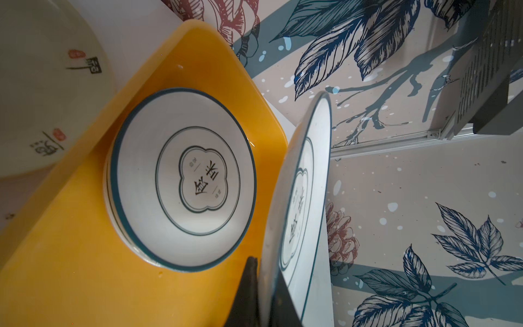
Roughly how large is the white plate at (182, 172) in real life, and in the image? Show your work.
True size: about 16.2 cm
Edges: (180, 270), (183, 88)
Size in pixels = sqrt((183 - 180)^2 + (270 - 88)^2) = 182 px
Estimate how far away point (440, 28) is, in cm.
31.5
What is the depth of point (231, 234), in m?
0.227
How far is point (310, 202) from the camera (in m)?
0.172
